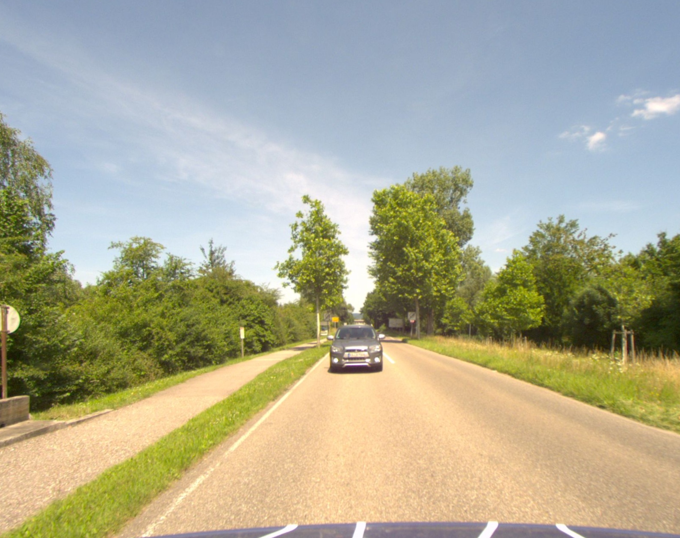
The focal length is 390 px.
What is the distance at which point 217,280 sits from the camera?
1112 inches

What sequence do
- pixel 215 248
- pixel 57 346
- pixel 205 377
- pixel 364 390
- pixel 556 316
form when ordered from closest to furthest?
pixel 364 390 < pixel 57 346 < pixel 205 377 < pixel 215 248 < pixel 556 316

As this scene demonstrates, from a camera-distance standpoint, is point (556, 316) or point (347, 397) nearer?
point (347, 397)

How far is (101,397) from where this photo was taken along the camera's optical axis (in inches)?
445

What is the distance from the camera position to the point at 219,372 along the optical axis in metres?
15.9

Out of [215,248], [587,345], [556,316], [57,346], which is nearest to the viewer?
[57,346]

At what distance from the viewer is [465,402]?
797 centimetres

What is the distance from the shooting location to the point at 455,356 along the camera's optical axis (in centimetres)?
1836

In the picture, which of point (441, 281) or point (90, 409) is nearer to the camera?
point (90, 409)

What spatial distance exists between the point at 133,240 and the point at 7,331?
11872mm

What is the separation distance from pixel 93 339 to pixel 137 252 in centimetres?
641

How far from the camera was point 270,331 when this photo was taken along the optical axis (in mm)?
28103

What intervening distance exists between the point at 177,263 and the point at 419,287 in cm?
2265

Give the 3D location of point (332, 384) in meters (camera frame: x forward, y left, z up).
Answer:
(10.79, 0.21, -3.30)

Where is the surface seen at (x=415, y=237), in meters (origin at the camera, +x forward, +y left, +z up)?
(35.56, -6.93, 2.72)

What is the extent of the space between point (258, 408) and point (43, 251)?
947cm

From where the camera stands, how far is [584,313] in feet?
103

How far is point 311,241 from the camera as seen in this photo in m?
28.1

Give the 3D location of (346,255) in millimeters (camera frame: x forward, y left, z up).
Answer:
(28698, -592, 895)

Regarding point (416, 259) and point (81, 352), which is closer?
point (81, 352)

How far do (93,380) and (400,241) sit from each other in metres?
30.9

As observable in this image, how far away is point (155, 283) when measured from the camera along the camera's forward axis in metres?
17.3

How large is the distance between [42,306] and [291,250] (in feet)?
63.3
